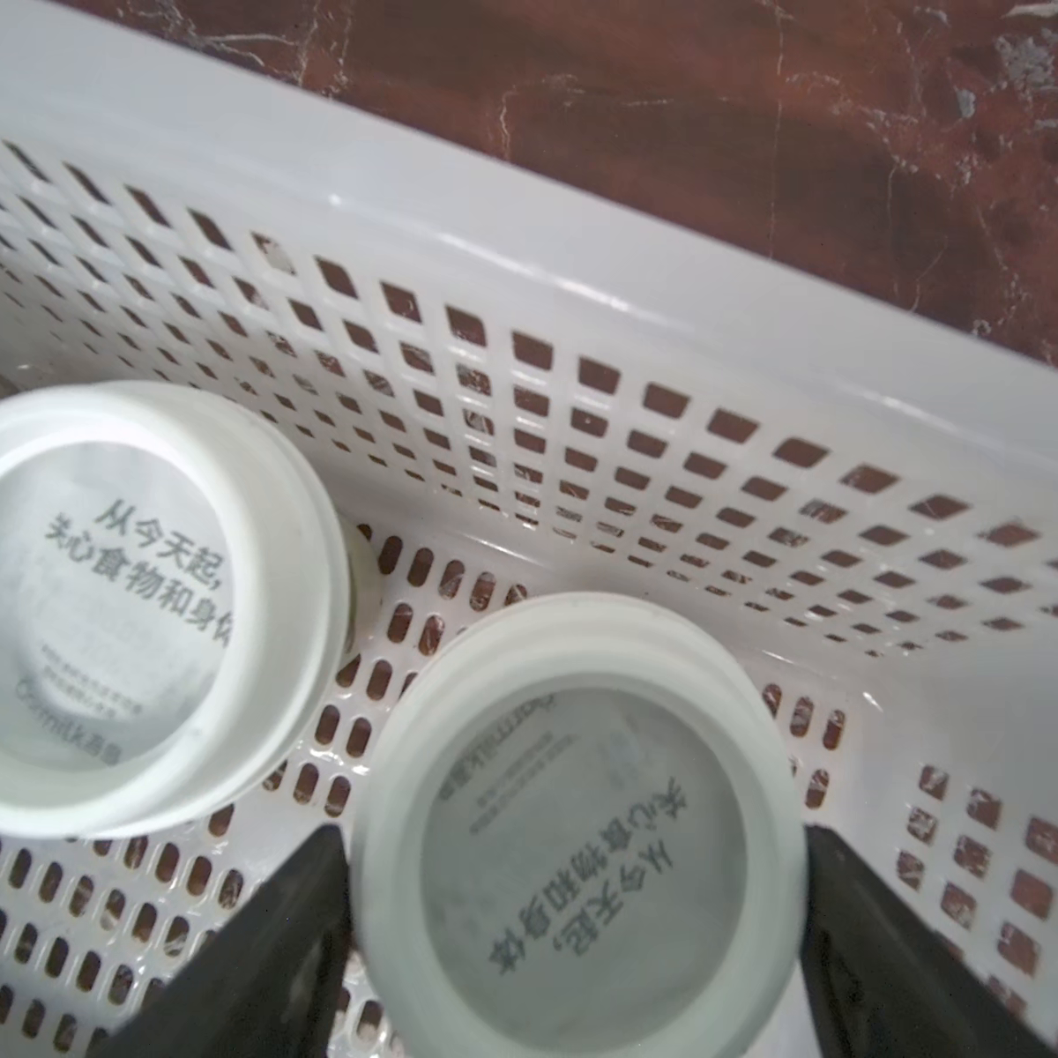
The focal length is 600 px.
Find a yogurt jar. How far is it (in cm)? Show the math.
Pixel: (578, 839)
Edge pixels: (355, 825), (800, 825)
Size in the image = 800 − 355 = 445 px
Physical size ≈ 6.2 cm
Distance from the camera = focal length × physical size / size in the image = 600 × 6.2 / 445 = 8.4 cm
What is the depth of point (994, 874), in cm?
12.7
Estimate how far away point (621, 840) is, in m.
0.09
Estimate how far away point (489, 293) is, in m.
0.08
